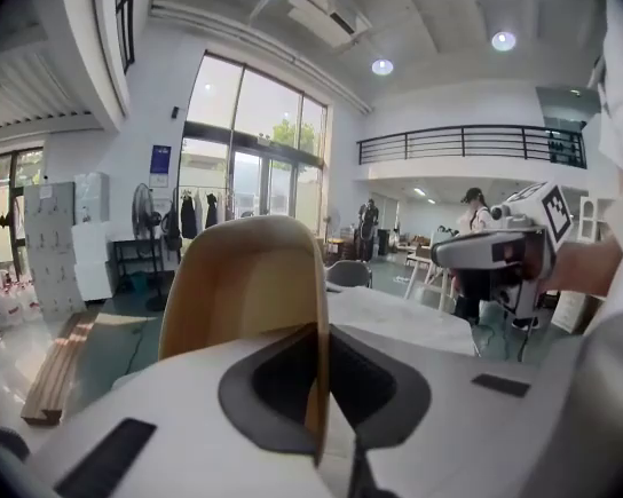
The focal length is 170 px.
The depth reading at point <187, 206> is 8 ft.
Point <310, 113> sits 14 ft from the camera.
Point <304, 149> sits 14 ft from the camera.
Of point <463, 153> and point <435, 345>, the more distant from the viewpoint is point <463, 153>.
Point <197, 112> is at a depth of 8 ft.
